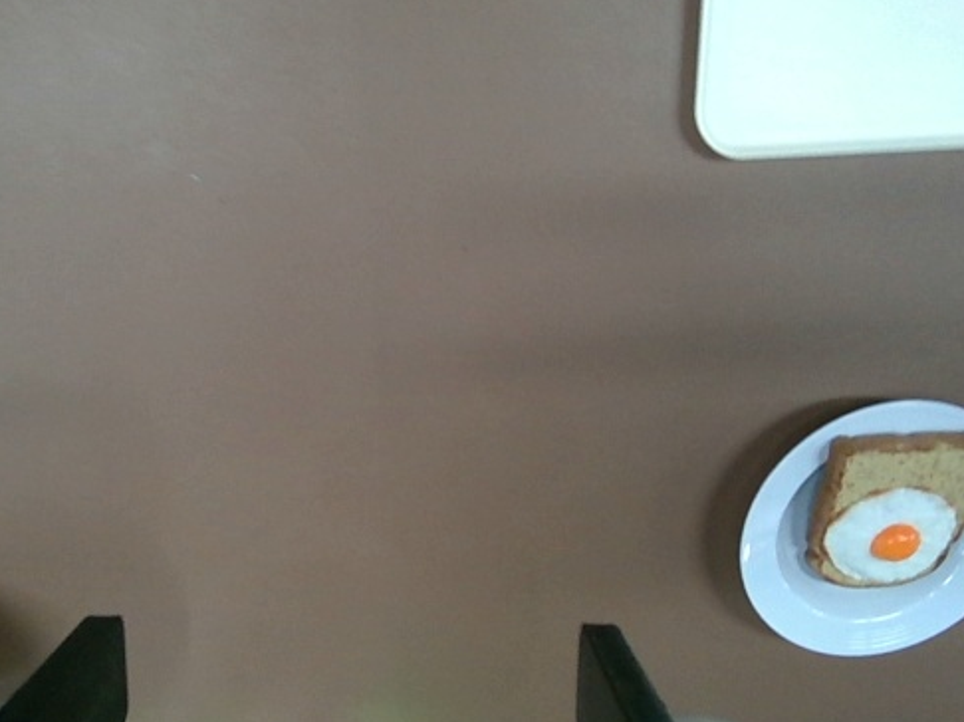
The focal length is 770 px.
Measure the straight-line distance from the plate at x=834, y=619 to the fried egg at x=891, y=536. (in mm) Number only.
89
Does a 200 millimetres opening suffice to grasp the fried egg across its width?
yes
From where this photo was taken, how far away is the fried egg in mm? Number only.
572
